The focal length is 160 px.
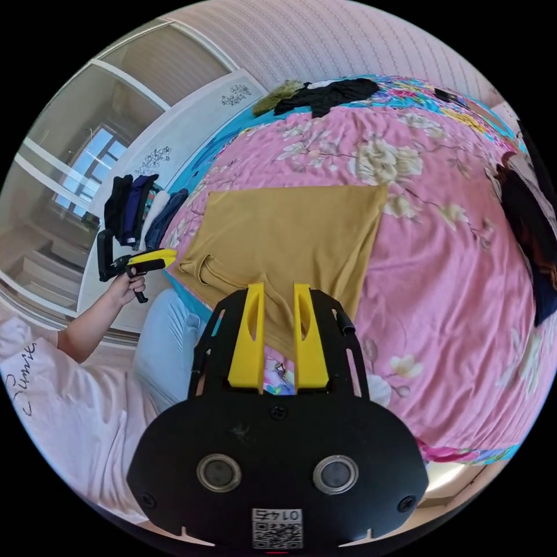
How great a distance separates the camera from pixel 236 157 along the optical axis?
49.8cm

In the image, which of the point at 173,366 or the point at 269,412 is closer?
the point at 269,412

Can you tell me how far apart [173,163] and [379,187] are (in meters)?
1.255

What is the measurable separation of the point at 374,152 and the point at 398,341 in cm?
35.5

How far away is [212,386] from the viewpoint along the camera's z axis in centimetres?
5.5

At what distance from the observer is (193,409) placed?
0.042 m

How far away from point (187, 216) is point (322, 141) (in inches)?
19.21

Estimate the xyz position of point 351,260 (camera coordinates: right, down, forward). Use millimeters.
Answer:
(93, -33, 197)

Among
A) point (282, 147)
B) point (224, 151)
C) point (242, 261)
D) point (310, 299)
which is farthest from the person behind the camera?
point (224, 151)

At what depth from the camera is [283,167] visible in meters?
0.348

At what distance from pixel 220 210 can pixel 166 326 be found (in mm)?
349

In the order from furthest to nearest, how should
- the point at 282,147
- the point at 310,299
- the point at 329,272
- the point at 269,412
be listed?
the point at 282,147, the point at 329,272, the point at 310,299, the point at 269,412

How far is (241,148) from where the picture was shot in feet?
1.670

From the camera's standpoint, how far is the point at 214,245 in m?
0.355

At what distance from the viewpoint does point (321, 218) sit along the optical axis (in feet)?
0.802

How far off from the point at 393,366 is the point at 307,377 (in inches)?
5.76

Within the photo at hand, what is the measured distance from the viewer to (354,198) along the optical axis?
0.224 meters

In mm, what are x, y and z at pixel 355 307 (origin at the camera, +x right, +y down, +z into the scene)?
(88, 26, 177)

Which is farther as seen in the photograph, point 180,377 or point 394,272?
point 180,377

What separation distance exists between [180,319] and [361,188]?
1.769ft

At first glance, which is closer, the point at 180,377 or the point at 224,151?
the point at 180,377

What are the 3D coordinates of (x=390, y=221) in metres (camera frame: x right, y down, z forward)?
(0.154, -0.088, 0.184)

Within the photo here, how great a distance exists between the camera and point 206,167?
0.684 meters
